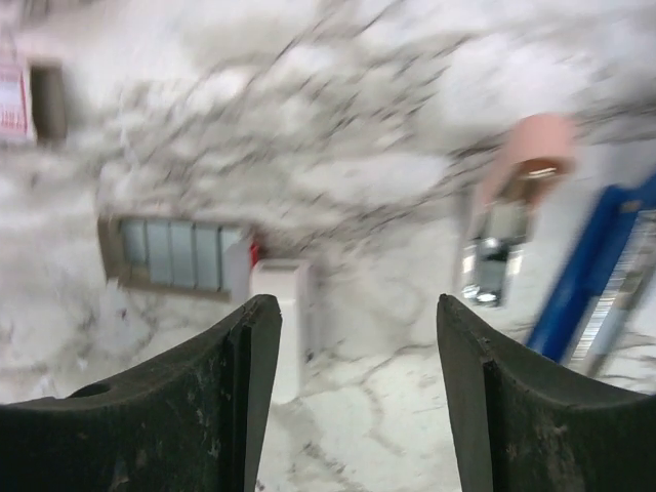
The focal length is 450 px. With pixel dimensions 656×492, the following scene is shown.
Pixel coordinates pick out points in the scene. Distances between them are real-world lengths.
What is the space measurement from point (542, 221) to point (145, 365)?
18.6 centimetres

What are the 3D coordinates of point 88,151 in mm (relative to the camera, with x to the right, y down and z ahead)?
(-121, -48, 238)

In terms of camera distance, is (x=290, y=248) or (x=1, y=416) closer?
(x=1, y=416)

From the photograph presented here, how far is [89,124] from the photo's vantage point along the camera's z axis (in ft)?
0.77

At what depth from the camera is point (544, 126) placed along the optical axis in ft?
0.45

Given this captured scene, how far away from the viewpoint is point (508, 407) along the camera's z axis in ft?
0.22

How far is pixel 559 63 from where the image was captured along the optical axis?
187 millimetres

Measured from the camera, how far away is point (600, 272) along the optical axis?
19.3 cm

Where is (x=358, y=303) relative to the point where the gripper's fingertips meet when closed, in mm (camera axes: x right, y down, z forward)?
(7, 11, 89)

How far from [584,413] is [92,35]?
0.828 feet

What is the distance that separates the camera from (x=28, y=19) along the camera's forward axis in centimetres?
22.3

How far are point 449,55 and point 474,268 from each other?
99mm

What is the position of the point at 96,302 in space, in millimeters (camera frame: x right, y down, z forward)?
(-131, 32, 265)

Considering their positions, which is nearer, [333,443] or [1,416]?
[1,416]

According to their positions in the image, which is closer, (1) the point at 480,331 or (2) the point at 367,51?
(1) the point at 480,331

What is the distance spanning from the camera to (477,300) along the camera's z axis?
21.4 centimetres

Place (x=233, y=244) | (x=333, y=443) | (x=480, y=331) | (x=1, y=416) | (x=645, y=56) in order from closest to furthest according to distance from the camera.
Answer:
1. (x=1, y=416)
2. (x=480, y=331)
3. (x=645, y=56)
4. (x=233, y=244)
5. (x=333, y=443)

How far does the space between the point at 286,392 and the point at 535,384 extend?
0.564 ft

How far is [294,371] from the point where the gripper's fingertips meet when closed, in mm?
89

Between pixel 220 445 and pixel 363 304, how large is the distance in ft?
0.49

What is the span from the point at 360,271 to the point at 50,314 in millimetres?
184

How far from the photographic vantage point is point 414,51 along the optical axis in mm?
197

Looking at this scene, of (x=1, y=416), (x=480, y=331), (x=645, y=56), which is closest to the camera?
(x=1, y=416)

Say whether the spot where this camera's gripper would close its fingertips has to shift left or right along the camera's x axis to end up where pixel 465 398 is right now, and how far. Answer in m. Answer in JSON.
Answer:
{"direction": "right", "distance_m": 0.021}

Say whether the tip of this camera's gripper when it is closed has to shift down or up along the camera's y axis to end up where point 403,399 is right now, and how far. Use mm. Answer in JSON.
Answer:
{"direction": "down", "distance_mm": 68}

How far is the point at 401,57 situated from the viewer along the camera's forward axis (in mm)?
199

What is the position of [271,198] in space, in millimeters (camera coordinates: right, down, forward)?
(-28, -24, 229)
